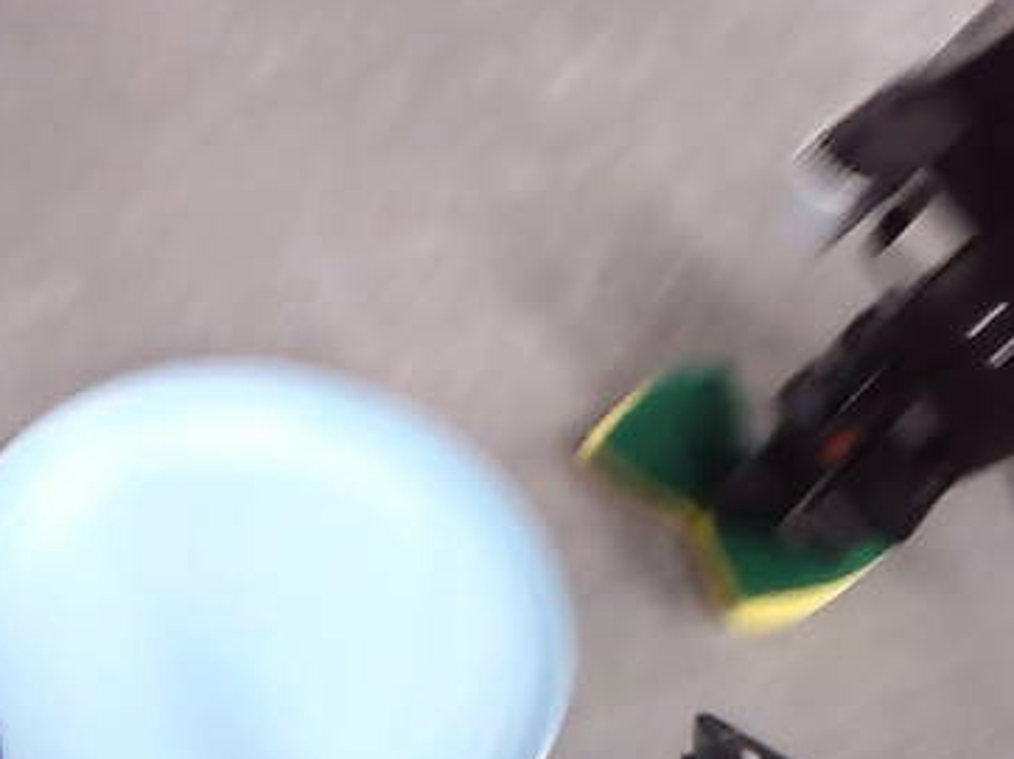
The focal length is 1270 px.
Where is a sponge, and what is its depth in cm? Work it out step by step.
Location: (668, 446)
Endpoints: (634, 396), (824, 603)
Span in the image = √((824 - 634)² + (603 - 396)²) = 281 px
Real span ≈ 9.9 cm
Depth = focal length × real span / span in the image = 1270 × 9.9 / 281 = 44.7 cm
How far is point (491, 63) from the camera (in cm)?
64.1
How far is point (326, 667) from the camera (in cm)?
40.8
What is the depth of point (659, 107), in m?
0.640
